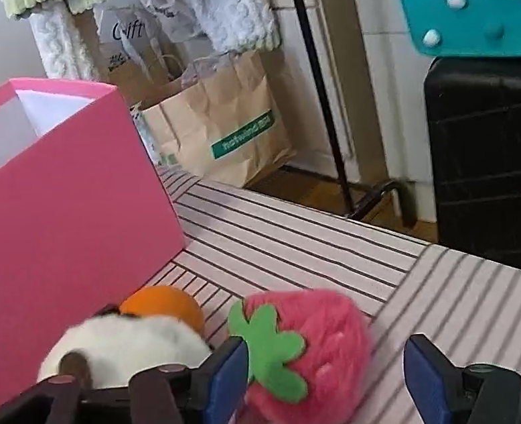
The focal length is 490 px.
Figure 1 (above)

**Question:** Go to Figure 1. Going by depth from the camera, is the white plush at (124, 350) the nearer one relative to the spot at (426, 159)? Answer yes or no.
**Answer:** yes

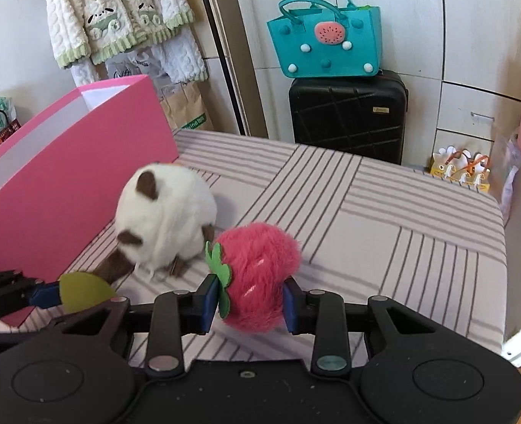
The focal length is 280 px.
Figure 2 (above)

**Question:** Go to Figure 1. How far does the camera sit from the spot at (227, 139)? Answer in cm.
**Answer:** approx. 119.9 centimetres

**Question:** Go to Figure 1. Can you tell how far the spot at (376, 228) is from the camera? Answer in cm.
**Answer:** approx. 27.6 centimetres

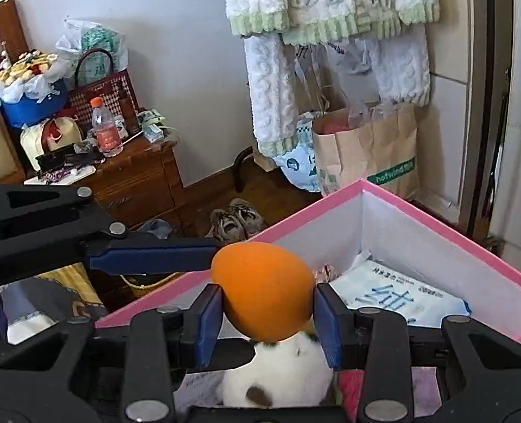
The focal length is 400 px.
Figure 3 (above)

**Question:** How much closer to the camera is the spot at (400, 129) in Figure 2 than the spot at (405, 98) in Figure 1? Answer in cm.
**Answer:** 30.7 centimetres

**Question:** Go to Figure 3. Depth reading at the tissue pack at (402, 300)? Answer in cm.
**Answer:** approx. 33.1 centimetres

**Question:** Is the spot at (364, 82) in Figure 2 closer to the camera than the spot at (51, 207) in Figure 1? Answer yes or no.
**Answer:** no

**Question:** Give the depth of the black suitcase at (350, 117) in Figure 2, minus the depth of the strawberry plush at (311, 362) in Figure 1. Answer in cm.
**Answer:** 59.2 centimetres

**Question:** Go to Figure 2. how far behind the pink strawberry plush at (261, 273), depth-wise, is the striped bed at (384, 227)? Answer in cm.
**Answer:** approx. 8.2 centimetres

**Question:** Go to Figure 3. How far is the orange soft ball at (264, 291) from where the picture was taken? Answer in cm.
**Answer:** approx. 14.0 centimetres

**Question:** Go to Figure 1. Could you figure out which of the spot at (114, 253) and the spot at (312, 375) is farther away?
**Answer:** the spot at (114, 253)

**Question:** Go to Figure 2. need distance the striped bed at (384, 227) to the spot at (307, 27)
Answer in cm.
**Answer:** approx. 69.0 centimetres

